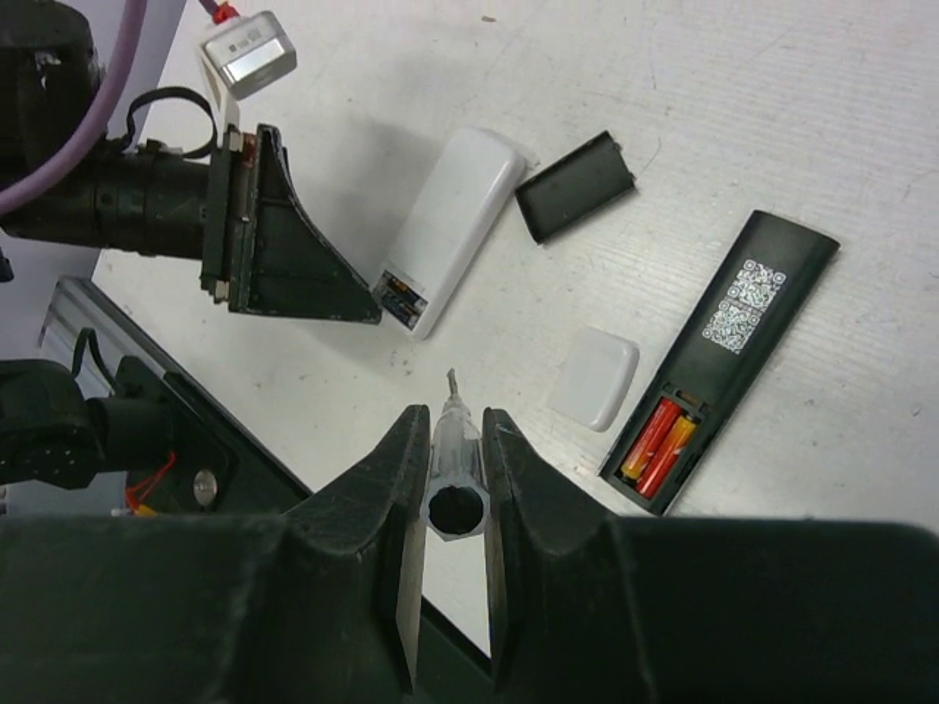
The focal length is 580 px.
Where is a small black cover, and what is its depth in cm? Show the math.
Position in the image: (575, 185)
Edges: (523, 217), (623, 158)
Size in the image = √((623 − 523)² + (217 − 158)²) = 116 px
Actual size ≈ 6.3 cm
Depth = focal length × actual size / size in the image = 580 × 6.3 / 116 = 31.5 cm
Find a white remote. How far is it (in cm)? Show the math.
Position in the image: (448, 226)
Edges: (393, 315), (499, 136)
Size in the image = √((499 − 393)² + (315 − 136)²) = 208 px
Actual size ≈ 12.8 cm
Depth = focal length × actual size / size in the image = 580 × 12.8 / 208 = 35.7 cm
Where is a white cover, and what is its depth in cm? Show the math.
Position in the image: (594, 376)
Edges: (577, 421), (613, 335)
Size in the image = √((613 − 577)² + (421 − 335)²) = 93 px
Actual size ≈ 5.0 cm
Depth = focal length × actual size / size in the image = 580 × 5.0 / 93 = 31.2 cm
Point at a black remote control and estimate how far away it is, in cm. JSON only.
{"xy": [741, 314], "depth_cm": 26.0}
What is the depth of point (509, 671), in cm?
7.3
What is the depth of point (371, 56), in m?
0.43
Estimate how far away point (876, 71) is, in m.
0.26
